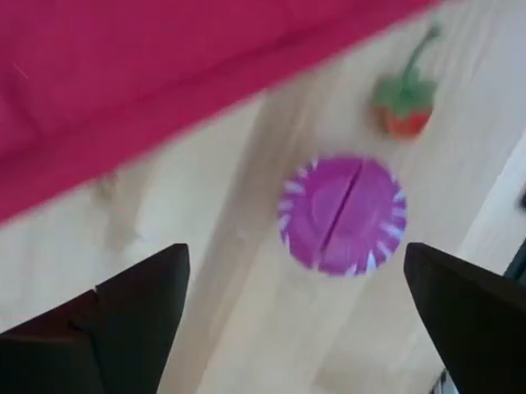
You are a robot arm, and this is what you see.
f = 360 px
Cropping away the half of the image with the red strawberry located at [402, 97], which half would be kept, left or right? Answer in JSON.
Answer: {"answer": "left"}
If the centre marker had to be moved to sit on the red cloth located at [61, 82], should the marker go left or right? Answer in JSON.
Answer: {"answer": "left"}
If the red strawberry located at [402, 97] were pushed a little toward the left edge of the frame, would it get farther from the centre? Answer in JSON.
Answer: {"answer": "no"}
